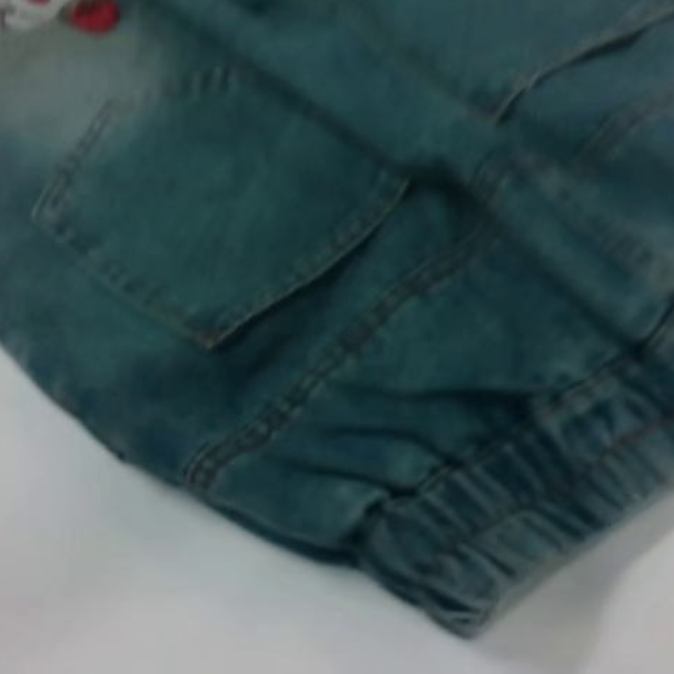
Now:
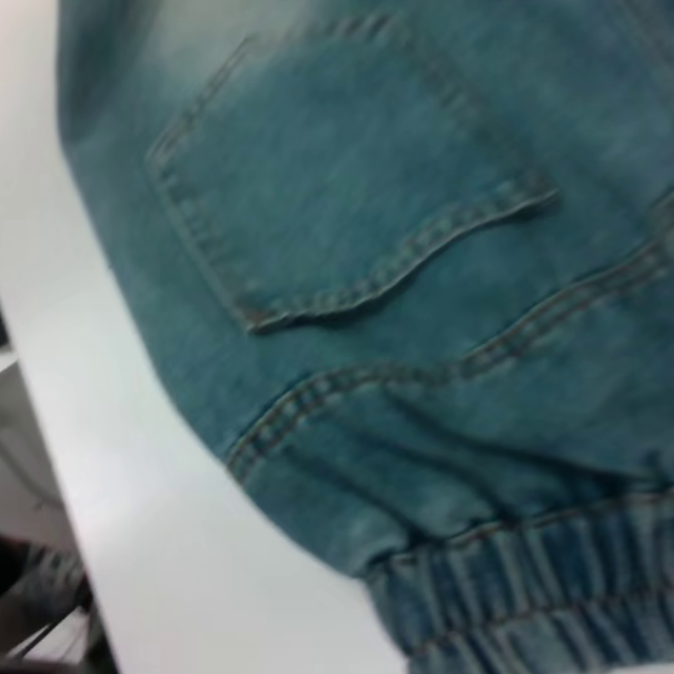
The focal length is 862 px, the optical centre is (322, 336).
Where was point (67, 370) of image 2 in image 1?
out of view
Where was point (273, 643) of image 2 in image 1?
out of view
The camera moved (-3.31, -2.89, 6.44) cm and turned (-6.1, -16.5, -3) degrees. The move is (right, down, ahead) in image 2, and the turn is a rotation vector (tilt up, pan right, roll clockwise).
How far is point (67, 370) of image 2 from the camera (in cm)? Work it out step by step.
In image 1: out of view, so can't triangulate
Depth by eye ≈ 33.3 cm
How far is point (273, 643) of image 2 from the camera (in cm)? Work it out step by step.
In image 1: out of view, so can't triangulate
Depth by eye ≈ 25.8 cm
